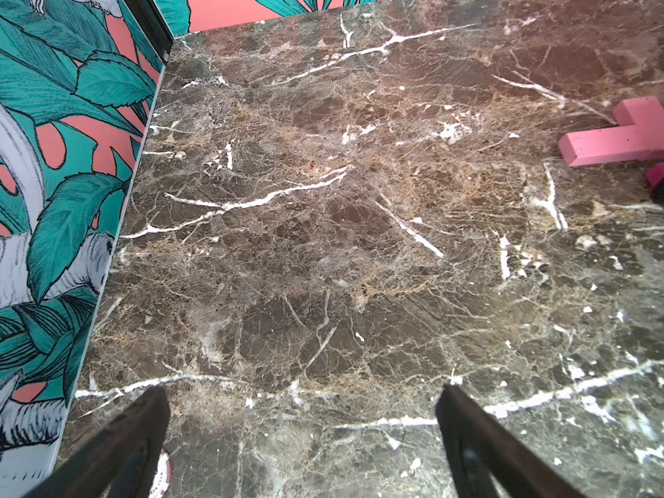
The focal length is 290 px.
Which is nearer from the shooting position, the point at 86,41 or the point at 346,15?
the point at 86,41

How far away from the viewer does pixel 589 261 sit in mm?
281

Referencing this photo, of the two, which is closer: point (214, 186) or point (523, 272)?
point (523, 272)

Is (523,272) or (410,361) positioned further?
(523,272)

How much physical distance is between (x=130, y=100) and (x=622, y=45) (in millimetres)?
651

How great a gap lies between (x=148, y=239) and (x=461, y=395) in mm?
347

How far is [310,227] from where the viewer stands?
1.019 ft

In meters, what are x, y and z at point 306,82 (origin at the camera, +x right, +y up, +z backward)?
(-0.036, 0.215, -0.385)

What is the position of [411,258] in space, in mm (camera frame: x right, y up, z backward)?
(76, -8, -292)

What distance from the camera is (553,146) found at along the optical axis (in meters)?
0.323

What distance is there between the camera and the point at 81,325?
0.319m

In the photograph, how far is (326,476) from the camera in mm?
235

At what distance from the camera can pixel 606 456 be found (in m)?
0.233

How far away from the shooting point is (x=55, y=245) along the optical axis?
0.949 ft

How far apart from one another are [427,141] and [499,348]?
0.210 meters

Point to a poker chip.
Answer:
(164,473)

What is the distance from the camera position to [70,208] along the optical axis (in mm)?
307

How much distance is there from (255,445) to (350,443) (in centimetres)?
8.1
